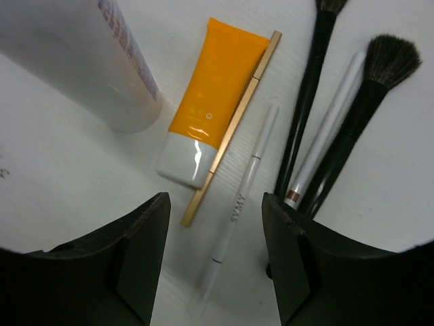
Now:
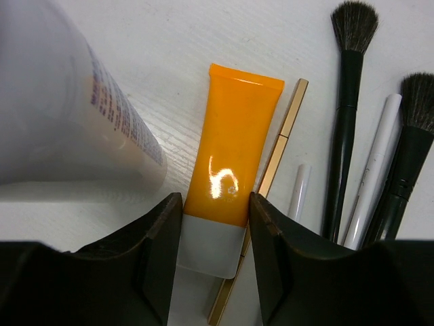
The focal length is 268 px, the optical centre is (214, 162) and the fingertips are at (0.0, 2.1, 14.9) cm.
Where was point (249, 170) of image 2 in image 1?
[227, 104]
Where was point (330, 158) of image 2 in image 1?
[296, 102]
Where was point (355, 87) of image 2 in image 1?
[325, 43]
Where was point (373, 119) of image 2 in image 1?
[338, 72]
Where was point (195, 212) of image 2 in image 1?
[177, 130]
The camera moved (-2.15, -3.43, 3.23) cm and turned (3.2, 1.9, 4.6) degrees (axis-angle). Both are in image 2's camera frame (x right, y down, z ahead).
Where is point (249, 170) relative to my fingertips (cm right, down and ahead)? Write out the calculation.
Same point in image 1: (227, 104)
Lens distortion: small
Without the rotation = (227, 104) rotated by (-3.2, -1.9, -4.6) degrees = (214, 119)
Parallax in y = 119 - 170 = -51 px
Pixels from centre = 119 - 162 = -43 px
Depth = (focal length × move down - pixels from centre × move ahead) / parallax = (268 × (-3.43) - (-43) × 3.23) / (-51) = (-919.24 - (-138.89)) / (-51) = -780.35 / (-51) = 15.3 cm
Right of the camera = (x - centre x) × depth / focal length = (249 - 214) × 15.3 / 268 = 2.0 cm
Down from the camera = (y - centre y) × depth / focal length = (170 - 162) × 15.3 / 268 = 0.5 cm
Offset = (right, down, depth) - fingertips = (2.0, 0.5, 15.3) - (0.0, 2.1, 14.9) = (2.0, -1.6, 0.4) cm
Between the fingers? maybe
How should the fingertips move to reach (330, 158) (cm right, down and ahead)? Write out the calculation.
Same point in image 1: (296, 102)
Lens distortion: small
Without the rotation = (296, 102) rotated by (-3.2, -1.9, -4.6) degrees = (281, 112)
Parallax in x = 281 - 330 = -49 px
Pixels from centre = 281 - 214 = 67 px
Depth = (focal length × move right - pixels from centre × move ahead) / parallax = (268 × (-2.15) - 67 × 3.23) / (-49) = (-576.2 - 216.41) / (-49) = -792.61 / (-49) = 16.2 cm
Right of the camera = (x - centre x) × depth / focal length = (330 - 214) × 16.2 / 268 = 7.0 cm
Down from the camera = (y - centre y) × depth / focal length = (158 - 162) × 16.2 / 268 = -0.2 cm
Offset = (right, down, depth) - fingertips = (7.0, -0.2, 16.2) - (0.0, 2.1, 14.9) = (7.0, -2.3, 1.3) cm
Between the fingers? no
